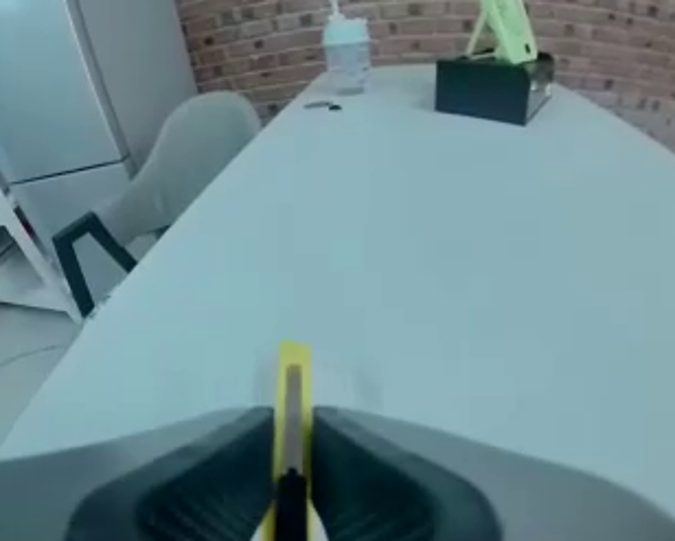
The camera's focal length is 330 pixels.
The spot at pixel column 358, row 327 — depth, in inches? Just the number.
7.7
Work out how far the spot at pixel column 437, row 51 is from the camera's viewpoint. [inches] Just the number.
38.7
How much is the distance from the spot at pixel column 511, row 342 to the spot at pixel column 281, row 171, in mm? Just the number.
293
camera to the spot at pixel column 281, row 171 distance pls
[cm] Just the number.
36.8
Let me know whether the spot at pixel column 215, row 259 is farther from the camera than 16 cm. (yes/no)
yes
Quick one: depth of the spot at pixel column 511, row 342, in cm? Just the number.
17.9
